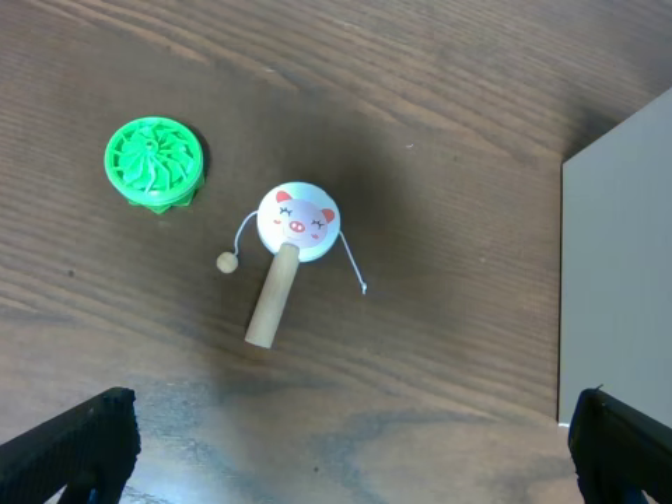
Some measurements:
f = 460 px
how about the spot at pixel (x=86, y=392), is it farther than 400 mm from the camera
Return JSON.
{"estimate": false}

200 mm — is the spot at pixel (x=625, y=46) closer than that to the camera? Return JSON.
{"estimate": false}

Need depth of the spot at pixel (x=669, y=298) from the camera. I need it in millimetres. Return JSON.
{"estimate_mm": 213}

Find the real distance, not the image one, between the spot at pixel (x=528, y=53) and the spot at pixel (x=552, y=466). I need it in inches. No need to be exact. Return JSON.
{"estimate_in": 12}

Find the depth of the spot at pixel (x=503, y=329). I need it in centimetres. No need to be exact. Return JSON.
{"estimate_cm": 29}

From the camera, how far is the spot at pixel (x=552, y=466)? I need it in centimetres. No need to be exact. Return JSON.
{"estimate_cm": 27}

